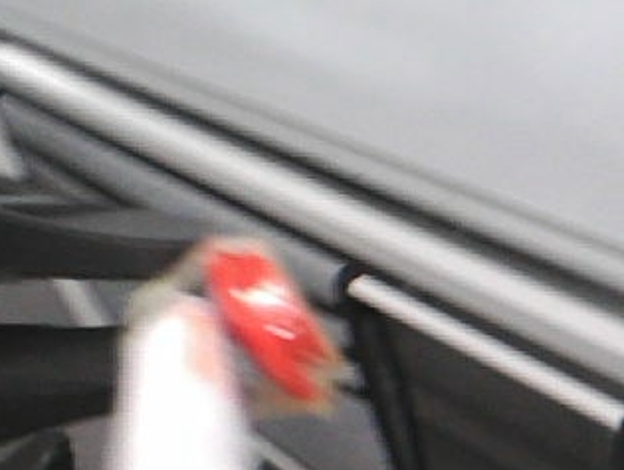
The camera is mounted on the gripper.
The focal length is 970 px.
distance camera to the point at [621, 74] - 0.30 metres.
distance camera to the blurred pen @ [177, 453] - 0.09 metres.
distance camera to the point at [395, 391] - 0.61 metres.
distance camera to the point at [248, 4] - 0.44 metres.
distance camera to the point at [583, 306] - 0.40 metres.
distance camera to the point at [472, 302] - 0.45 metres.
